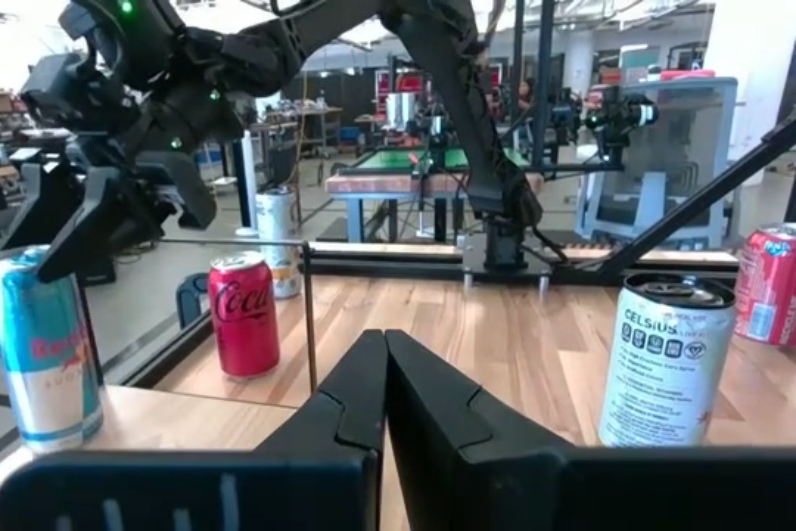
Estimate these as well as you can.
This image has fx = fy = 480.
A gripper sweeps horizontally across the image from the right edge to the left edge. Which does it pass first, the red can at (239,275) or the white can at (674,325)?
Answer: The white can
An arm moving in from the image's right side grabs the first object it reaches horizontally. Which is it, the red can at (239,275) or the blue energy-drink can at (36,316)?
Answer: The red can
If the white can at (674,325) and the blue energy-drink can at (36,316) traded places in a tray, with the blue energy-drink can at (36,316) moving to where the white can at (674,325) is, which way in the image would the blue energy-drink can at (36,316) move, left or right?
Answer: Right
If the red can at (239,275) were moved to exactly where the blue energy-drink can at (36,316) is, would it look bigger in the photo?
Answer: Yes
